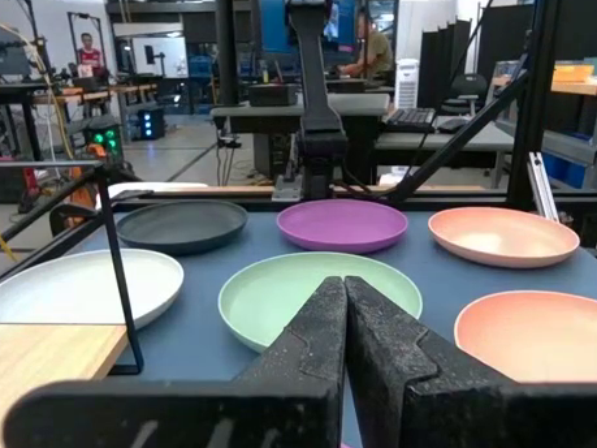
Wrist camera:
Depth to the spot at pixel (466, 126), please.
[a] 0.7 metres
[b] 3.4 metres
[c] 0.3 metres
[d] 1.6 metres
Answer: a
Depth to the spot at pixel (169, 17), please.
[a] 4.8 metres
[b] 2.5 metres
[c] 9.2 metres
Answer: a
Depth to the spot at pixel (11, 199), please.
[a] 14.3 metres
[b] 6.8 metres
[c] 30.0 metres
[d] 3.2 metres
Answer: d
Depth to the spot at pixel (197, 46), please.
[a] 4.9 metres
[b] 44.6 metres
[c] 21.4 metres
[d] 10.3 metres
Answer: a
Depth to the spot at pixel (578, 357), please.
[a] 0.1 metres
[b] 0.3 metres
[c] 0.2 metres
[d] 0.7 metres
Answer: b
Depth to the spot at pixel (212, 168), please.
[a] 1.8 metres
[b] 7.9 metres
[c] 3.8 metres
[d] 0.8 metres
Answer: c
